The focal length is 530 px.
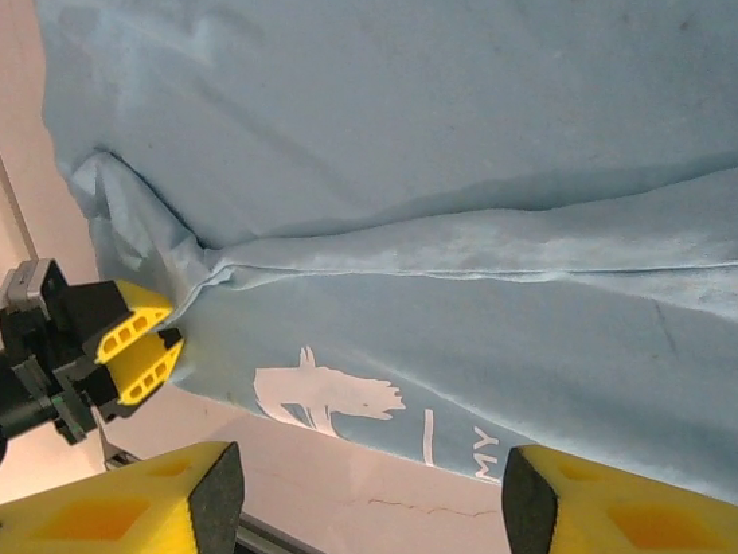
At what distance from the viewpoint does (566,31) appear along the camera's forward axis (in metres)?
0.164

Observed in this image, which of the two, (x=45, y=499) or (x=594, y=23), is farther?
(x=594, y=23)

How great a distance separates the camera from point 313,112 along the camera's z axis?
24.8 cm

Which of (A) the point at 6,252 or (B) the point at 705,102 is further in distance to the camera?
(A) the point at 6,252

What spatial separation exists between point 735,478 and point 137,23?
38.0 centimetres

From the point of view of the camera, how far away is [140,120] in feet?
1.190

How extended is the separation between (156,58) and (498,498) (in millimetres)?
317

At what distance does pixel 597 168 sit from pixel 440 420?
139 millimetres

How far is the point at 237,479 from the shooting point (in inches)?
3.66

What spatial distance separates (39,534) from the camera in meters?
0.061

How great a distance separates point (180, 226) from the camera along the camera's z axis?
14.21 inches

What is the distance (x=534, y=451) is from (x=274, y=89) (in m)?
0.226

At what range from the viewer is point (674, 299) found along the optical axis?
16.7 cm

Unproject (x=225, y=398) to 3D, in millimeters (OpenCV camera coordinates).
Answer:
(-107, 90, 390)

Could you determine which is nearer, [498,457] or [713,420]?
[713,420]

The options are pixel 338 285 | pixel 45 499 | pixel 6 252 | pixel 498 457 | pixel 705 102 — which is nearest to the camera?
pixel 45 499

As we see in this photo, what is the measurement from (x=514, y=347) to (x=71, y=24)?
1.269ft

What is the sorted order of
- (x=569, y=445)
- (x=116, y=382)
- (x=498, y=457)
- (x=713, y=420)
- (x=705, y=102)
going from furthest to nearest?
1. (x=116, y=382)
2. (x=498, y=457)
3. (x=569, y=445)
4. (x=713, y=420)
5. (x=705, y=102)

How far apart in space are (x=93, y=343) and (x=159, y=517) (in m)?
0.304

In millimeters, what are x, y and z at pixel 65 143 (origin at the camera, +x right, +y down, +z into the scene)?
(-271, -119, 466)

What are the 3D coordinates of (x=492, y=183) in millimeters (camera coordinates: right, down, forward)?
(46, -35, 198)

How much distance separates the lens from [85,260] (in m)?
0.532

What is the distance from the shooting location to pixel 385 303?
0.255m
